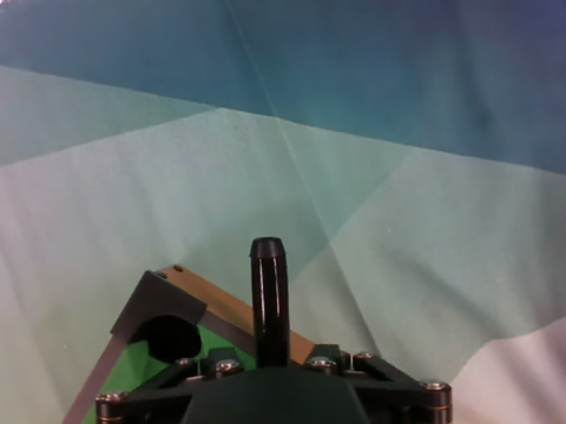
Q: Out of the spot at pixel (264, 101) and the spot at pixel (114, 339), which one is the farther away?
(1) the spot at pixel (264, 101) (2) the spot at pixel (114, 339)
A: (1)
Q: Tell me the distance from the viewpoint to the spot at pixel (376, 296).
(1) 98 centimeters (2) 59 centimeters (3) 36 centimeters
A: (3)
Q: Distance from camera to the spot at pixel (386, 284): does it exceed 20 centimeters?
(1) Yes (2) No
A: (1)
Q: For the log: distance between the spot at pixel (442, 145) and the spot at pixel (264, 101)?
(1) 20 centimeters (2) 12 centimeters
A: (2)
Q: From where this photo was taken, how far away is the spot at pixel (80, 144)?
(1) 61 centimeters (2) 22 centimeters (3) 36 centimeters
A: (3)
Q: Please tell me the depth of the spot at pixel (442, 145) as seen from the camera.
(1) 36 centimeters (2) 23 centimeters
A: (1)
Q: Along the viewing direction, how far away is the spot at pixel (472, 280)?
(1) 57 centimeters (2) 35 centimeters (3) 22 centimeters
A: (2)
